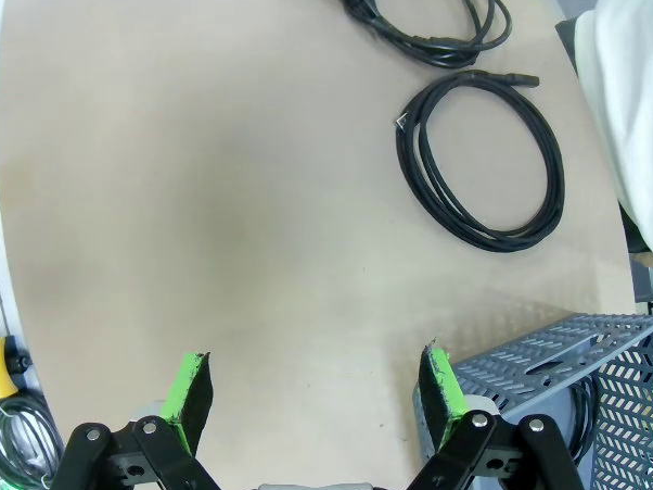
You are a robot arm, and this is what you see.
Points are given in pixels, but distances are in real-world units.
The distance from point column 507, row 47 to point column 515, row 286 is 24 cm.
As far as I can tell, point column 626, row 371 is 28 cm from the camera.
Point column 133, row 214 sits 28 cm from the camera.
